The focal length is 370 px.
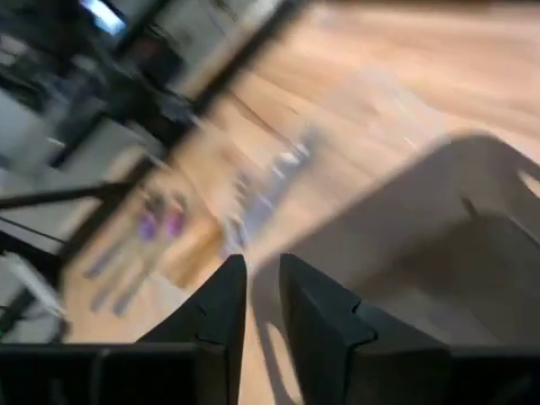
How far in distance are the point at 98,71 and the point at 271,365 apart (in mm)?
553

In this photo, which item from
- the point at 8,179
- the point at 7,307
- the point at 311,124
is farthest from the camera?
the point at 8,179

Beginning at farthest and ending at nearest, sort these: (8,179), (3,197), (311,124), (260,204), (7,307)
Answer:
(8,179)
(7,307)
(3,197)
(311,124)
(260,204)

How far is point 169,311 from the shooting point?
0.455m

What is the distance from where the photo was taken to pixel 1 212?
0.605m

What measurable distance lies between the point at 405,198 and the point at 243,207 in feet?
0.755

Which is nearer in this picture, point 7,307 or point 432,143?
point 432,143

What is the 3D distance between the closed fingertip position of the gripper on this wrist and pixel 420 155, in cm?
19.7

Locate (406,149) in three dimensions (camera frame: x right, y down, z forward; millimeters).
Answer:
(135, -53, 378)

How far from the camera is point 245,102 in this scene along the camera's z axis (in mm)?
629

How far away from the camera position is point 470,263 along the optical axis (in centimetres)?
28.6

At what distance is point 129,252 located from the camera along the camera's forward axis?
59.3 cm

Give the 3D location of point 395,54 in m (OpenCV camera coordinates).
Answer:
(0.153, -0.182, 0.465)

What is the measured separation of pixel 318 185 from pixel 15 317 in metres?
0.726

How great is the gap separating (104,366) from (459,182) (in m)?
0.302

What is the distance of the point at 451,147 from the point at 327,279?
21.7cm

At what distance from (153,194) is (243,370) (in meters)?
0.400

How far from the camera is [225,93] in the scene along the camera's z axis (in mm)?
698

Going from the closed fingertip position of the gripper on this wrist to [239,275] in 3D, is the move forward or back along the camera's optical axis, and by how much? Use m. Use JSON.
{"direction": "back", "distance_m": 0.020}

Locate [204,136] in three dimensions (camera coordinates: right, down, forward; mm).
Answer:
(-121, -119, 654)

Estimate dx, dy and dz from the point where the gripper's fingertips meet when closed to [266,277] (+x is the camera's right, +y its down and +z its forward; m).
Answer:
(-0.003, 0.044, 0.200)

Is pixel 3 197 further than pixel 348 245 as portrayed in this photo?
Yes

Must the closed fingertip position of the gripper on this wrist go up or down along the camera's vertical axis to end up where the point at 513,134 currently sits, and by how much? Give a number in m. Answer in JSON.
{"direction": "up", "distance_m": 0.076}

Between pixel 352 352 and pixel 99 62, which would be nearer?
pixel 352 352

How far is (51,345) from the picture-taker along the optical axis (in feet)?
0.110

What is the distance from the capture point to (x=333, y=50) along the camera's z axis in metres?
0.554

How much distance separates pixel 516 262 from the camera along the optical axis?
270 mm
